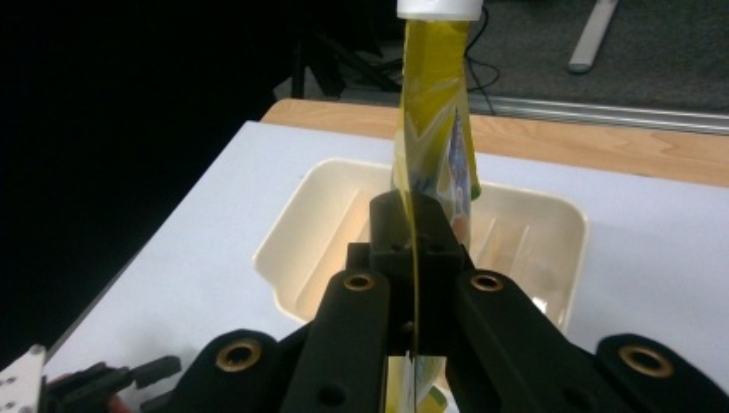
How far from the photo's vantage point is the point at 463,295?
0.070m

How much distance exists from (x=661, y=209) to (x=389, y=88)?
54.69 inches

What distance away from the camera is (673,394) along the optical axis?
0.049m

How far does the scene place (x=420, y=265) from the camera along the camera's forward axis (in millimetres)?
80

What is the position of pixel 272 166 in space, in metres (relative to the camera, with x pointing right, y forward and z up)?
(-0.132, 0.539, 0.058)

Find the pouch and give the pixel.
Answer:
[435,129]

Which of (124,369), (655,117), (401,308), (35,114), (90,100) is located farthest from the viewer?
(655,117)

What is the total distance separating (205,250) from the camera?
486mm

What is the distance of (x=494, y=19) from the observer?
1683 millimetres

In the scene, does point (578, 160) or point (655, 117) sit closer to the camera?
point (578, 160)

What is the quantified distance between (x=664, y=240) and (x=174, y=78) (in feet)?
4.036

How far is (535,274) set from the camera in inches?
12.38

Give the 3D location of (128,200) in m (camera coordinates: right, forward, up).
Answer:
(-0.665, 1.048, 0.016)

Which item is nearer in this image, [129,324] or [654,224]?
[654,224]

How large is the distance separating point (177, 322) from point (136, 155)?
80.7 cm

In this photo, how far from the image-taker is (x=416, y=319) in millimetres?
81

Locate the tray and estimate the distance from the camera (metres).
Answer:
(296, 246), 0.347 metres

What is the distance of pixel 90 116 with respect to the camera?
94.4cm

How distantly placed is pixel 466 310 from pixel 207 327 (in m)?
0.410
